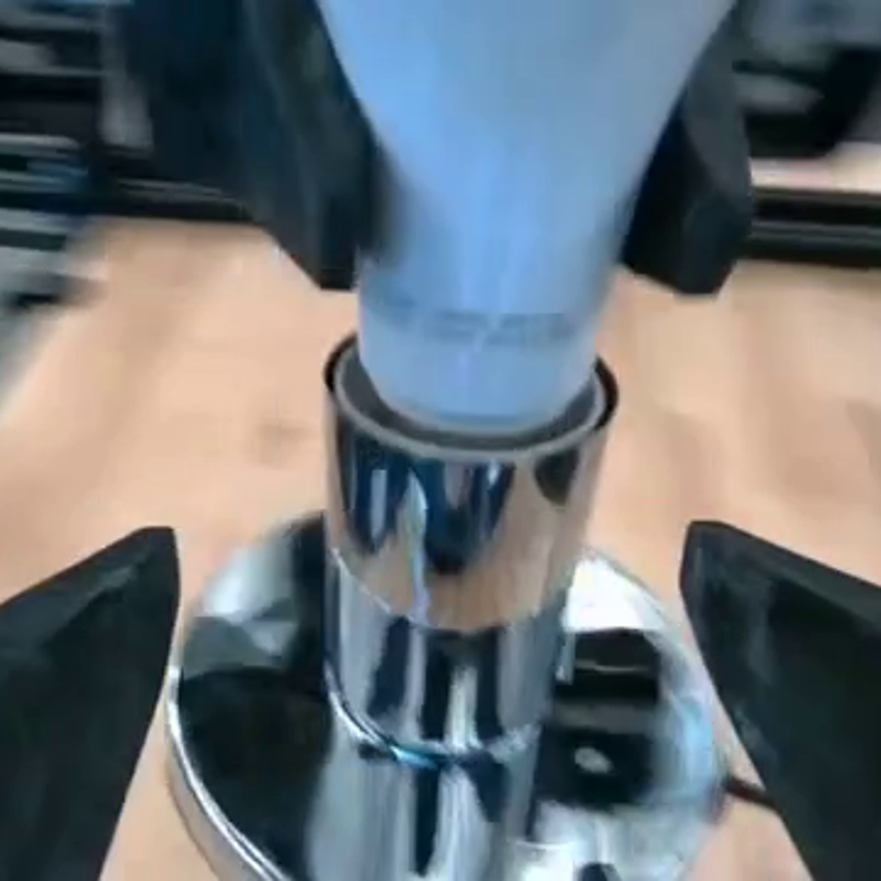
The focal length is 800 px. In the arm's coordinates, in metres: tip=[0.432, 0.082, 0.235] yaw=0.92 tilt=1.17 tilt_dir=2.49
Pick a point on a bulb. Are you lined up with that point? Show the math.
Bulb: at (515, 89)
Where the gripper would land, going straight down: (430, 574)
Offset right in the image ≈ 0.004 m
Offset up in the image ≈ 0.003 m
Image right, in the arm's axes = (cos(yaw), sin(yaw)) = (cos(0.92), sin(0.92)) = (0.606, 0.796)
Image up, in the arm's axes = (-sin(yaw), cos(yaw)) = (-0.796, 0.606)
Move = offset right × image right + offset up × image up = 0.004 × (0.606, 0.796) + 0.003 × (-0.796, 0.606) = (0.000, 0.005) m
Goal = tip + move = (0.432, 0.082) + (0.000, 0.005) = (0.432, 0.087) m
Length of the move = √(0.000² + 0.005²) = 0.005 m
Lined up (within 0.02 m)? 0.005 < 0.02, so yes
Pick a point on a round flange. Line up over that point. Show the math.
Round flange: at (280, 774)
Where the gripper would land, going straight down: (430, 574)
Offset right in the image ≈ -0.025 m
Offset up in the image ≈ -0.002 m
Image right, in the arm's axes = (cos(yaw), sin(yaw)) = (cos(0.92), sin(0.92)) = (0.606, 0.796)
Image up, in the arm's axes = (-sin(yaw), cos(yaw)) = (-0.796, 0.606)
Move = offset right × image right + offset up × image up = -0.025 × (0.606, 0.796) + (-0.002) × (-0.796, 0.606) = (-0.014, -0.021) m
Goal = tip + move = (0.432, 0.082) + (-0.014, -0.021) = (0.418, 0.061) m
Length of the move = √((-0.014)² + (-0.021)²) = 0.025 m
Lined up to begin with (within 0.02 m)? 0.025 ≥ 0.02, so no
